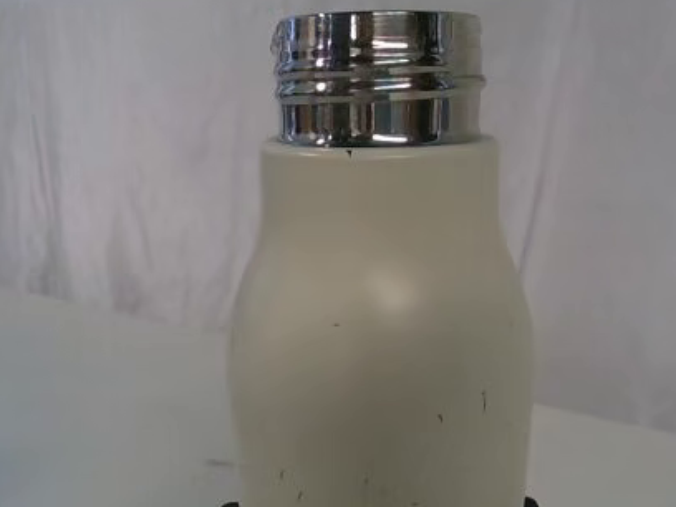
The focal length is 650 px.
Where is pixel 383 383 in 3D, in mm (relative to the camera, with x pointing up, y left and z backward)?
(-23, -8, -114)

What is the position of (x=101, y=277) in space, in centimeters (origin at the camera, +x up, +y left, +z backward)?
(-2.8, 26.1, -72.6)

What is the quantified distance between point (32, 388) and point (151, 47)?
33.0 centimetres

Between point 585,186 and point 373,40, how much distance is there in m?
0.386

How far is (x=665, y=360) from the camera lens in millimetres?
459

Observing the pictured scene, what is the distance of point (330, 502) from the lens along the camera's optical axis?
0.402ft

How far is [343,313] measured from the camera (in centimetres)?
11.5

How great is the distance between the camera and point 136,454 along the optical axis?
1.270 ft

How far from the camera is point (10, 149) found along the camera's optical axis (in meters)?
0.751

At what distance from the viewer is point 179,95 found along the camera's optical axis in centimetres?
62.1

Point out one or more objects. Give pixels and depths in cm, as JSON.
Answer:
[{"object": "thermos", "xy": [378, 401], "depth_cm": 11.5}]

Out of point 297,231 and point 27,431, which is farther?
point 27,431

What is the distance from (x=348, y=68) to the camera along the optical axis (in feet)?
0.377

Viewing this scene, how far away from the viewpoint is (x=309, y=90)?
118mm

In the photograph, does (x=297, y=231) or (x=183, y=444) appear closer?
(x=297, y=231)

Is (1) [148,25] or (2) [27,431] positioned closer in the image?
(2) [27,431]

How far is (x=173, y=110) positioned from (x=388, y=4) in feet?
0.770

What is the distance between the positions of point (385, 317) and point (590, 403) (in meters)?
0.434
